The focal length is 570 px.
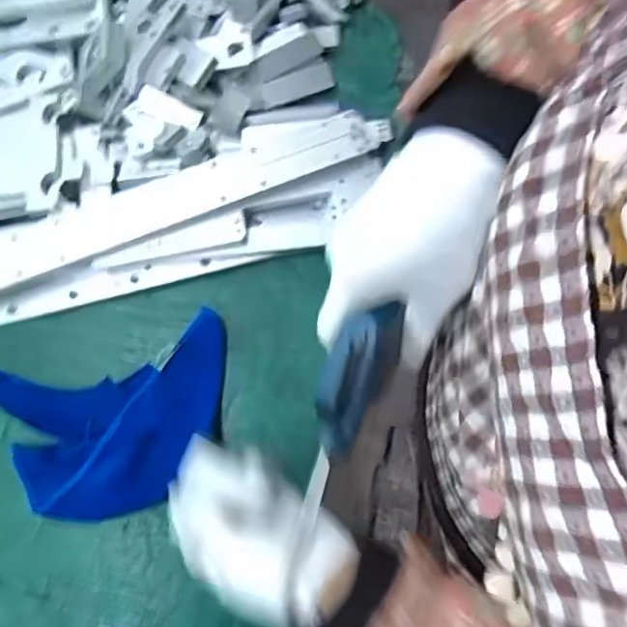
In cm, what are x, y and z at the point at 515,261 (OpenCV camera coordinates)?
(7.7, -2.0, 22.5)

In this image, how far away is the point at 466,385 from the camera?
29.1 cm

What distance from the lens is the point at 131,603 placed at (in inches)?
18.41

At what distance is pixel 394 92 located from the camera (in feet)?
2.016

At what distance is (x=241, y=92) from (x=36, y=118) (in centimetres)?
20.5

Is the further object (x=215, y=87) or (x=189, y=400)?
(x=215, y=87)

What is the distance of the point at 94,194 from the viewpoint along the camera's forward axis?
0.543 m

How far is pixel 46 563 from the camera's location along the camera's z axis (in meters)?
0.472

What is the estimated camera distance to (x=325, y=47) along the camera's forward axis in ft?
2.026

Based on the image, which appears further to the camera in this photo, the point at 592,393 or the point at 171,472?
the point at 171,472

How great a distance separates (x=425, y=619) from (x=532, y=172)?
0.238m

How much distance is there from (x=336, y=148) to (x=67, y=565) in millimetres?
441

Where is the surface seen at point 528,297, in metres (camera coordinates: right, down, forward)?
(0.080, -0.006, 0.218)

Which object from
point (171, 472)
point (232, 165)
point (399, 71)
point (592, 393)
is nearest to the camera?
point (592, 393)

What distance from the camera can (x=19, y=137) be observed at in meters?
0.551

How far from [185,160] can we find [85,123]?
131 mm

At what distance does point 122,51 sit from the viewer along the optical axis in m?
0.555

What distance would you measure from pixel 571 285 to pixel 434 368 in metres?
0.163

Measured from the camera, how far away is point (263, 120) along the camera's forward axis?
582 millimetres

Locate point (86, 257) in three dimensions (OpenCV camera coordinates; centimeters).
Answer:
(-20.7, -5.1, 51.4)

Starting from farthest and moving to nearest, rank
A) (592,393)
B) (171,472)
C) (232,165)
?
(232,165), (171,472), (592,393)

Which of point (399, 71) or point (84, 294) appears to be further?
point (399, 71)

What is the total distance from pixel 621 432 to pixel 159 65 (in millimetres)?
516
